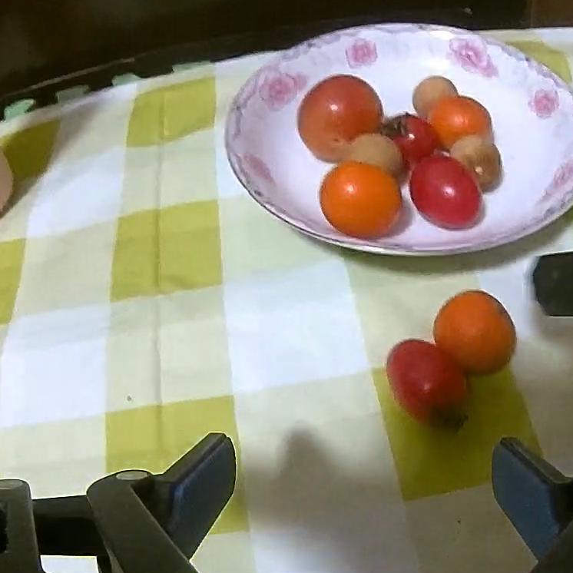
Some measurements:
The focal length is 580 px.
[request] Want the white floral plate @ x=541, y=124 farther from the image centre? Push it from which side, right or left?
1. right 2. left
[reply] 2.
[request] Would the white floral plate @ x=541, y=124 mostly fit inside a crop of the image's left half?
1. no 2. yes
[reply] 1.
